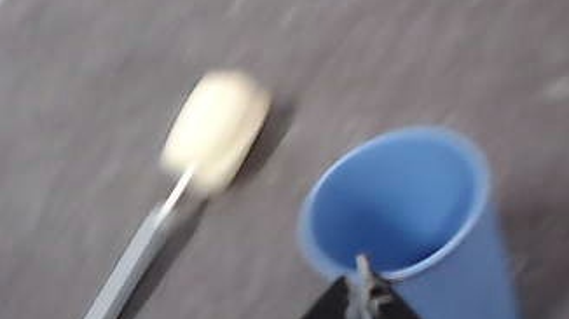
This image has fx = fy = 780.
lens-to-brush near 147,253 distance (meters): 0.53
the brush near 147,253 lateral offset from jaws (meters): left 0.14
the cup near 416,234 forward offset from the gripper tips along the tool axis (meters): 0.24
the cup near 416,234 sideways correction (meters): right 0.03
